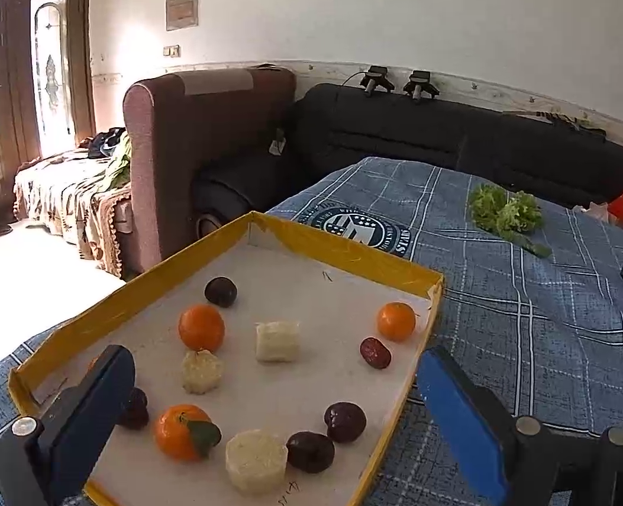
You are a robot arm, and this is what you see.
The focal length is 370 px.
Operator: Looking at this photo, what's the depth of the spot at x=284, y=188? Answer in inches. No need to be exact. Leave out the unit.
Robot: 59
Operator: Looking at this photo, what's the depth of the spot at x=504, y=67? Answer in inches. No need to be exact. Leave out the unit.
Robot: 54
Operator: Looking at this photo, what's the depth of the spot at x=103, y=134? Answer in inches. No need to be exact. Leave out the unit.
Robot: 87
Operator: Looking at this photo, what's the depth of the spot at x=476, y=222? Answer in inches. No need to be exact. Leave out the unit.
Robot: 21
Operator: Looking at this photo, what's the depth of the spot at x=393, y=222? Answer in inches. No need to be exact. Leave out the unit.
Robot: 20
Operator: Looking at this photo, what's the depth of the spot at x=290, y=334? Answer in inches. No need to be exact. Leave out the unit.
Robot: 11
